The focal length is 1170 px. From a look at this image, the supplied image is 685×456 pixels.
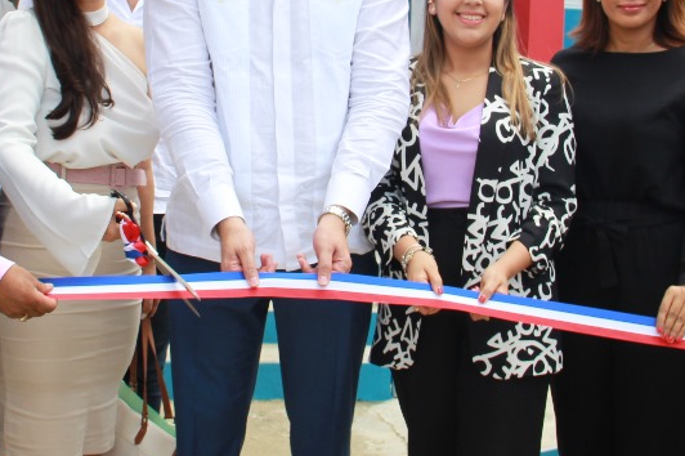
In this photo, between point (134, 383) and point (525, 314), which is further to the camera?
point (134, 383)

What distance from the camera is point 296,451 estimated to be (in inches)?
121

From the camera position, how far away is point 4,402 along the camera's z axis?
3.01m

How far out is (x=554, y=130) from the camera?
9.57ft

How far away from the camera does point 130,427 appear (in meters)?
3.26

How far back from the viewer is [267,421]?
5.35 metres

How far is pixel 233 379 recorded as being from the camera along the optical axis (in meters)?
3.02

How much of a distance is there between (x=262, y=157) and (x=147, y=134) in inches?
13.0

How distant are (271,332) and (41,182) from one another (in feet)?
10.5

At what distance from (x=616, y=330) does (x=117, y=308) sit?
4.16 ft

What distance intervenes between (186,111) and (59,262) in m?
0.49

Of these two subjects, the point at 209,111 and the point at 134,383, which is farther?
the point at 134,383

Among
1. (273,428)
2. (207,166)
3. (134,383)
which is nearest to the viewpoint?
(207,166)

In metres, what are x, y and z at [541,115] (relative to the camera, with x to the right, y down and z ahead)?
(0.50, -0.28, 2.92)

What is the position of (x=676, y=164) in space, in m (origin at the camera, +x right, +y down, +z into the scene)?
(0.84, -0.16, 2.98)

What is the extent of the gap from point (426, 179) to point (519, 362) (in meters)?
0.50

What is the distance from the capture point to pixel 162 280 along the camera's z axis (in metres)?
2.83

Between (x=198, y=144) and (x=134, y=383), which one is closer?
(x=198, y=144)

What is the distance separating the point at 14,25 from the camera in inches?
114

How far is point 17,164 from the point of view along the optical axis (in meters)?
2.76

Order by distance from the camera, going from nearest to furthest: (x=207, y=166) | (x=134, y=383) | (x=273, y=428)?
(x=207, y=166) → (x=134, y=383) → (x=273, y=428)

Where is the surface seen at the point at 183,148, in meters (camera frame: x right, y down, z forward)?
(-0.39, -0.19, 2.81)

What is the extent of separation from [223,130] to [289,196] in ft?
0.76
